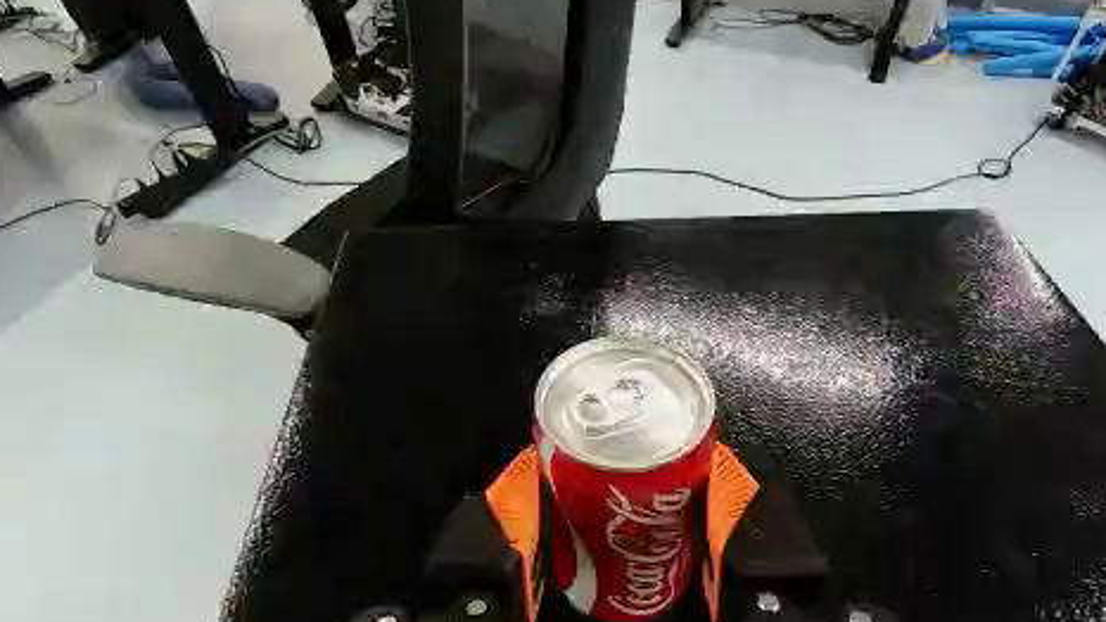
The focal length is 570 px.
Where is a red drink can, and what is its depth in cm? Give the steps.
Location: (625, 409)
Opposite edges: (547, 481), (706, 481)
Size in pixels = 706 - 547 = 159 px
Physical size ≈ 4.9 cm
Depth = focal length * physical size / size in pixels = 570 * 4.9 / 159 = 17.6 cm
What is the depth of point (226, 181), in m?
1.742
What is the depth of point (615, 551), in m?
0.190
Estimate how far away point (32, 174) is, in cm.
175.8
